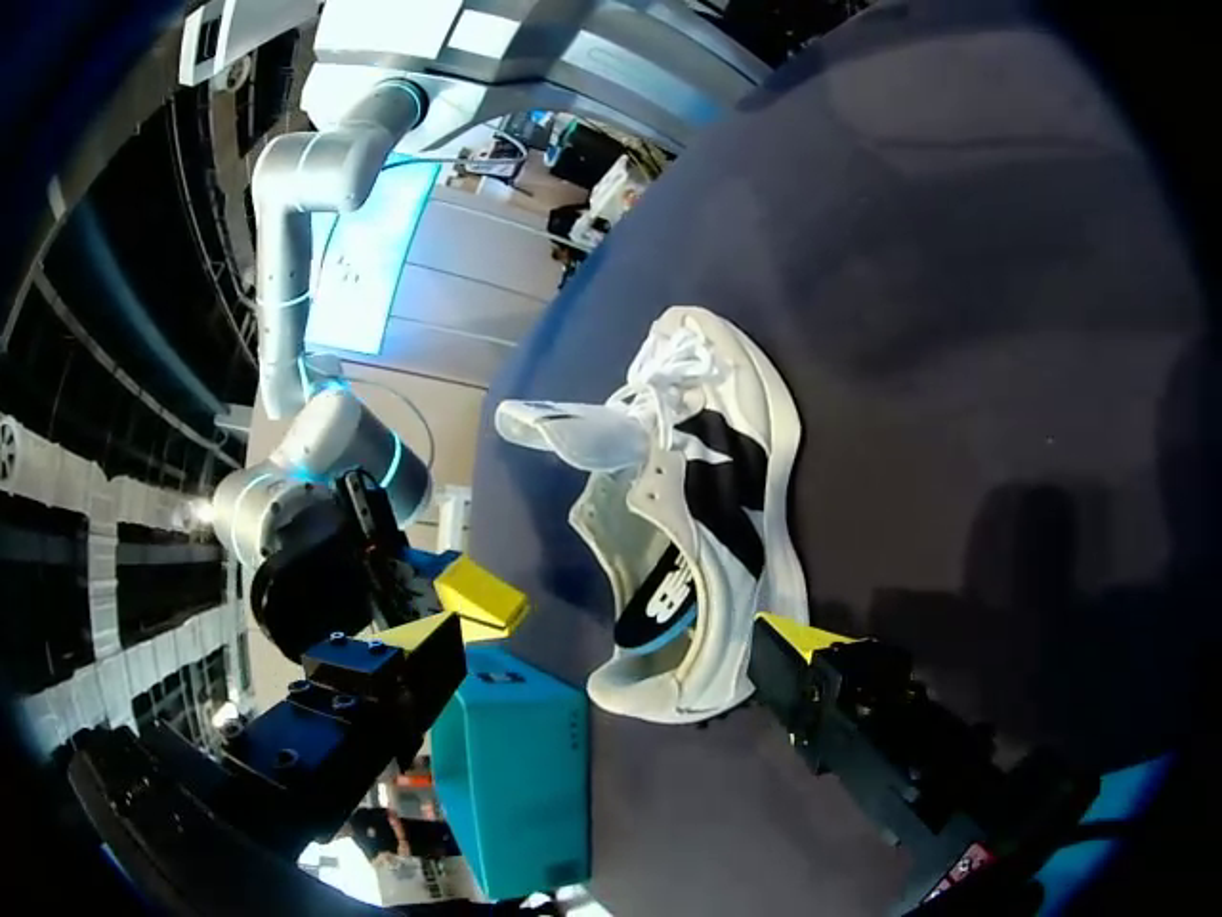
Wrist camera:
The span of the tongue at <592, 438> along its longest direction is 0.08 metres.
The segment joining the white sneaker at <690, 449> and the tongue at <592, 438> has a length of 0.06 metres.
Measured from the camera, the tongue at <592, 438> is 0.18 metres away.
